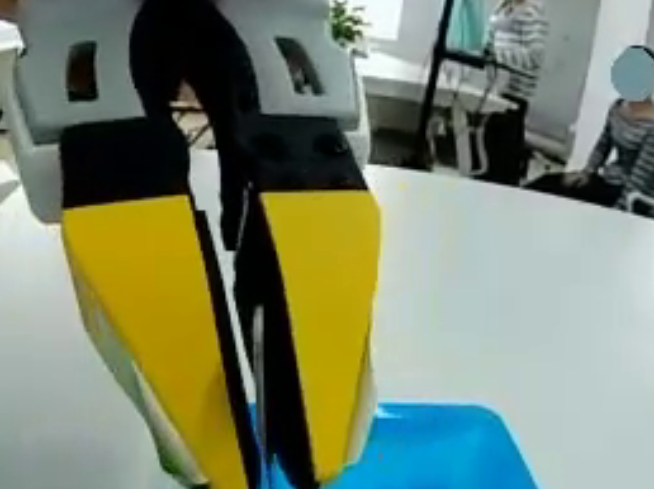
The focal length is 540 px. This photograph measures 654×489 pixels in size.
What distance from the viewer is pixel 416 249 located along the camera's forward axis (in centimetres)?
48.8

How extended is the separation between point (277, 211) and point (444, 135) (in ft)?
7.74

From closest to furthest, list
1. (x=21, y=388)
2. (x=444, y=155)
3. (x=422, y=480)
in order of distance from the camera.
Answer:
(x=422, y=480) < (x=21, y=388) < (x=444, y=155)

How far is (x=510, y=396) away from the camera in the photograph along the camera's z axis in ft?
1.00

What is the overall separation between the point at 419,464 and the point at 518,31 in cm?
214.8

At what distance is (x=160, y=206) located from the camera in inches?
3.20

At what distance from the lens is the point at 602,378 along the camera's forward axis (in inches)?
13.32

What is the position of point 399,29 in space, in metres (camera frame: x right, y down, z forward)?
(0.605, -1.777, 4.114)

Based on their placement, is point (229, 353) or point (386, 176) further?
point (386, 176)

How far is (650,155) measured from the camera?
191.4 centimetres

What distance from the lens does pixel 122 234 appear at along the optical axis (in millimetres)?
76

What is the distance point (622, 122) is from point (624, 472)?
7.149 ft

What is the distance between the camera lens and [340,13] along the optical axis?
2963 millimetres

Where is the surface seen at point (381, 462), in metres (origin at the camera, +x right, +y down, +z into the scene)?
(0.024, 0.088, 0.206)

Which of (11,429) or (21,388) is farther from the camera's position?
(21,388)

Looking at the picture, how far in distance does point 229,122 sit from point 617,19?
4495 mm

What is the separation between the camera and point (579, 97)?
425.3 cm

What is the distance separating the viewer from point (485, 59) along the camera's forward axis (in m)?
1.75

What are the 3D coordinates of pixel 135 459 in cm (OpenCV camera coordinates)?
(-8.7, 9.6, 21.7)

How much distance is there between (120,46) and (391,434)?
0.17 m

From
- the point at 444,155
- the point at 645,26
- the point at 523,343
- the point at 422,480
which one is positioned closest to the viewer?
the point at 422,480

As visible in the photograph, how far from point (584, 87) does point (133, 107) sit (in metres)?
4.94

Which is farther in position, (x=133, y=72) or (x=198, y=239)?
(x=133, y=72)
